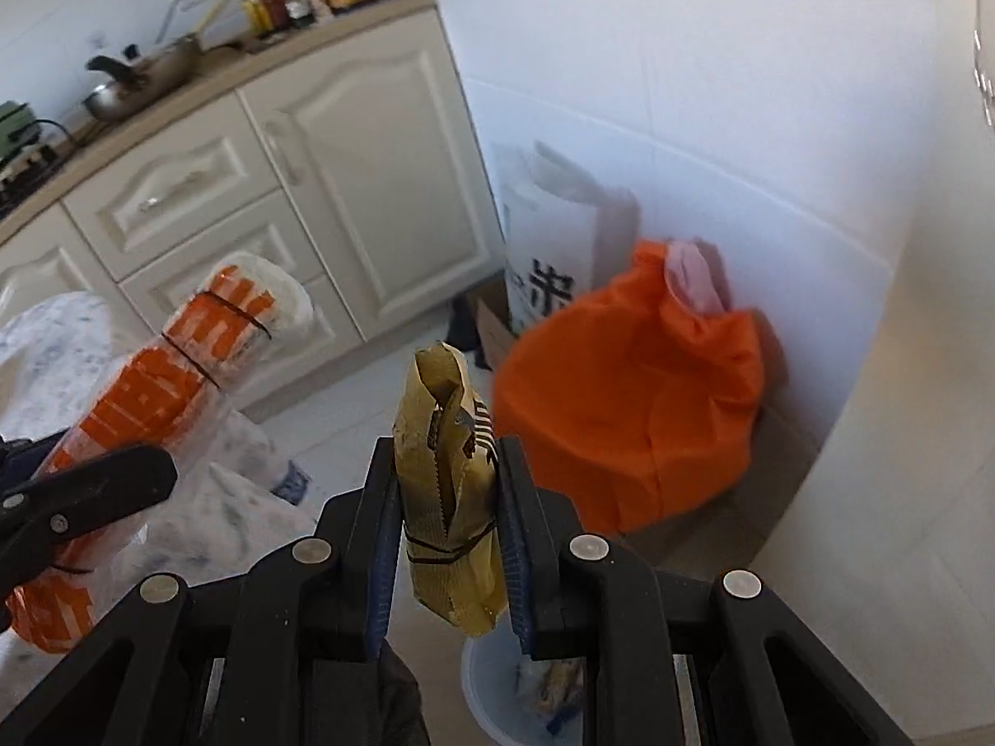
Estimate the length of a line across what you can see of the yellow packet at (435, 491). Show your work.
True span ≈ 2.0 cm
Opposite edges: (401, 495), (494, 486)
Span in pixels = √((494 - 401)² + (495 - 486)²) = 93 px
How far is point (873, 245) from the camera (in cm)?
31.2
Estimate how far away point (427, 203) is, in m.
1.08
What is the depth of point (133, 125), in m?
0.73
